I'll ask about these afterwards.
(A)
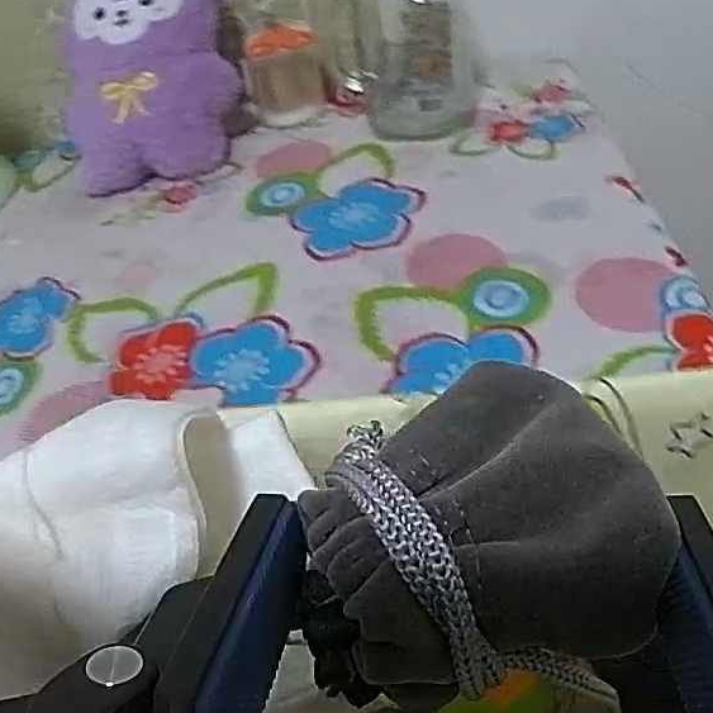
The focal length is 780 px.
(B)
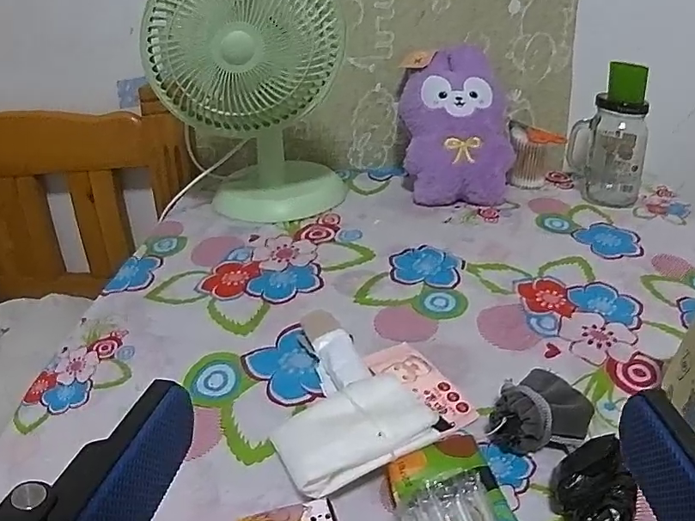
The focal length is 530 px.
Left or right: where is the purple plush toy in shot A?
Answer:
left
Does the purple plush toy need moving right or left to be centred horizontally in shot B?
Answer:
left
